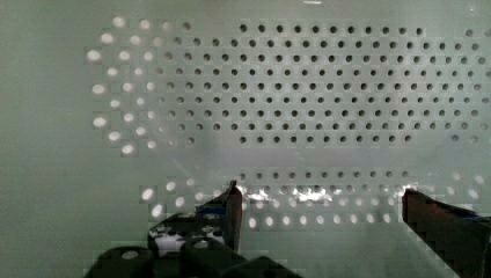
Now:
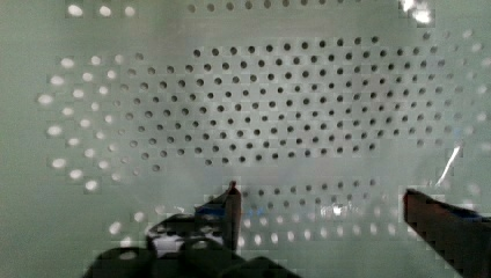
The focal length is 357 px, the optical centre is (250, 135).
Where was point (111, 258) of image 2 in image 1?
on the gripper
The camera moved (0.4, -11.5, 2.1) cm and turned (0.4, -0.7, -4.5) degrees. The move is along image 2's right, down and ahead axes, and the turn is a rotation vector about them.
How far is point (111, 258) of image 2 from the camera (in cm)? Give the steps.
In image 1: it moves with the camera, so can't triangulate
Depth: about 9.8 cm
